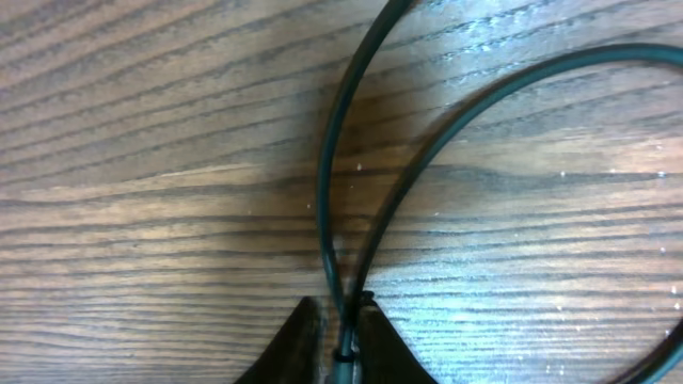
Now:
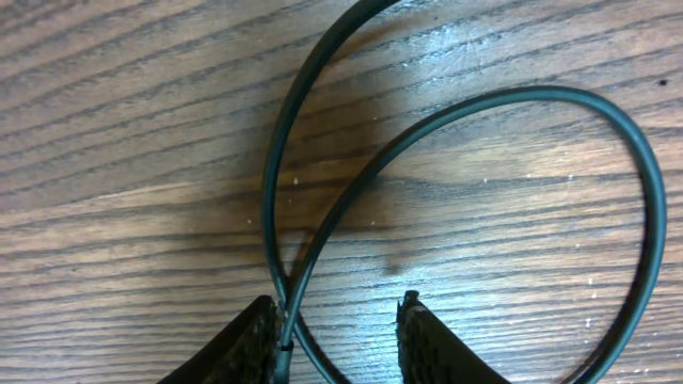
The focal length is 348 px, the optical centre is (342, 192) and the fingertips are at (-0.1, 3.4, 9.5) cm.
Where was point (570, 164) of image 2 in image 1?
[661, 160]
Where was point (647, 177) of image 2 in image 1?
out of view
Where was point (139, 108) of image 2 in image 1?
[207, 87]
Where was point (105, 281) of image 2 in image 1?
[162, 258]
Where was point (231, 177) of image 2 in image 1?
[293, 160]
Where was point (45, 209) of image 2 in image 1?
[111, 185]
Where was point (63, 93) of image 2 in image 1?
[136, 70]
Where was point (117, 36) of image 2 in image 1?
[190, 14]
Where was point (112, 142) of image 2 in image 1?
[179, 120]
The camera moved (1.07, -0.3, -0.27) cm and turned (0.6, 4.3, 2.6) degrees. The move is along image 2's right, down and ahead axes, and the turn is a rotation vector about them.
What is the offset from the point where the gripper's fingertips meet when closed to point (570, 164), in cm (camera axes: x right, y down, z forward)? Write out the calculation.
In image 1: (661, 160)
Lens distortion: small
With the camera's turn undone = (661, 160) rotated by (-0.6, -4.3, -2.6) degrees = (614, 153)
Shift in x = 614 - 570 = 44 px
Pixels from centre = 614 - 342 = 272 px
Depth = (focal length × move right - pixels from centre × move ahead) / shift = (348 × 1.07 - 272 × (-0.27)) / 44 = (372.36 - (-73.44)) / 44 = 445.8 / 44 = 10.1 cm
Right of the camera = (x - centre x) × depth / focal length = (570 - 342) × 10.1 / 348 = 6.6 cm
Down from the camera = (y - centre y) × depth / focal length = (164 - 192) × 10.1 / 348 = -0.8 cm
Offset = (right, down, depth) - fingertips = (6.6, -0.8, 10.1) - (-0.1, 3.4, 9.5) = (6.7, -4.2, 0.6) cm
Would the fingertips close on that exact spot? no
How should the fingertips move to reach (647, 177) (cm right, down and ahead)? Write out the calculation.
In image 1: out of view, so can't triangulate
Estimated depth ≈ 9.7 cm
Right of the camera = (x - centre x) × depth / focal length = (647 - 342) × 9.7 / 348 = 8.5 cm
Down from the camera = (y - centre y) × depth / focal length = (177 - 192) × 9.7 / 348 = -0.4 cm
Offset = (right, down, depth) - fingertips = (8.5, -0.4, 9.7) - (-0.1, 3.4, 9.5) = (8.6, -3.8, 0.2) cm
Would the fingertips close on that exact spot? no
